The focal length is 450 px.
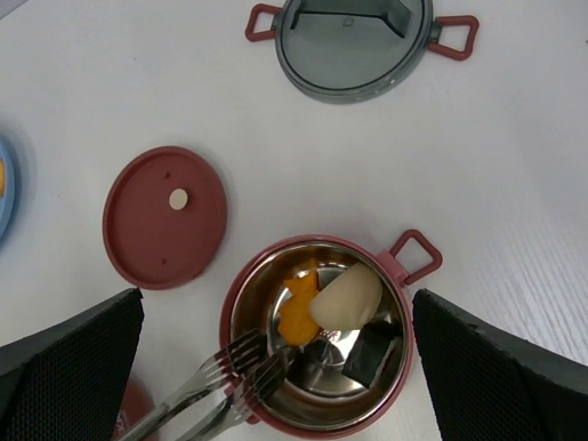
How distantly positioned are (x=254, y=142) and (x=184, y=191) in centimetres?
8.3

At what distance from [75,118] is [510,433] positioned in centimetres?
55.2

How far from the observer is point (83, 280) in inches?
18.70

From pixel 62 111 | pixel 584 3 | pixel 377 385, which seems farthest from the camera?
pixel 62 111

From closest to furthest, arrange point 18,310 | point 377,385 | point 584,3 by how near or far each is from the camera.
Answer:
point 377,385, point 584,3, point 18,310

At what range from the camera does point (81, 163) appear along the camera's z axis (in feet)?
1.660

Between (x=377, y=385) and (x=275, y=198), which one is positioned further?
(x=275, y=198)

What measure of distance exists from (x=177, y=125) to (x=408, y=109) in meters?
0.235

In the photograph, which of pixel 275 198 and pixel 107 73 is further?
pixel 107 73

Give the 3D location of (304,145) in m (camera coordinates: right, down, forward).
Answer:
(0.009, -0.069, 0.418)

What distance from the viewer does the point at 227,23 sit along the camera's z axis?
1.548ft

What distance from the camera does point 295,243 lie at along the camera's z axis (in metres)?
0.341

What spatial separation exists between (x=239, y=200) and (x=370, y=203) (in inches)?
4.95

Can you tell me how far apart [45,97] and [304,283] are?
412 mm

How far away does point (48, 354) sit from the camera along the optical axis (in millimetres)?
88

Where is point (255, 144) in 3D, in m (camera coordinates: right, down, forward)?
(-0.038, -0.073, 0.435)

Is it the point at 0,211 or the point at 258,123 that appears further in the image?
the point at 0,211

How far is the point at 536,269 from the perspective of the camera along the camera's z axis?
1.105 ft

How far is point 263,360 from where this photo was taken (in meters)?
0.360

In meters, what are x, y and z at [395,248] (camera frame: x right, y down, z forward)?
(0.084, 0.023, 0.370)

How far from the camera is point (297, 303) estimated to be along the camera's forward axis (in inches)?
14.55

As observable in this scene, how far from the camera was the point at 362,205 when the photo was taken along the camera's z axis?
389mm

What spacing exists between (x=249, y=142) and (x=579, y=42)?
11.29 inches
